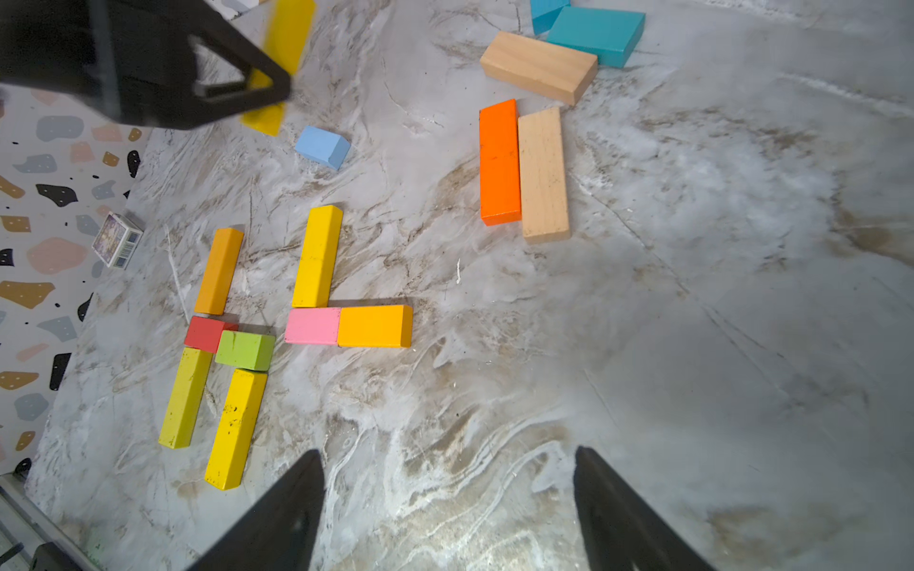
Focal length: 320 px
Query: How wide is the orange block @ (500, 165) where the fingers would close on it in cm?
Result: 2.8 cm.
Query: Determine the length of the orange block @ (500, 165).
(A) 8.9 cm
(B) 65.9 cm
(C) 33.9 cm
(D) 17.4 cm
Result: A
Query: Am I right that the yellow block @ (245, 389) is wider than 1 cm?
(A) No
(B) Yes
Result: B
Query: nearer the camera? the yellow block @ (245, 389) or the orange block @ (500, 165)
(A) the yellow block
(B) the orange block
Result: B
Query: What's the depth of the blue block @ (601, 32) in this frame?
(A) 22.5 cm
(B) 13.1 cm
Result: A
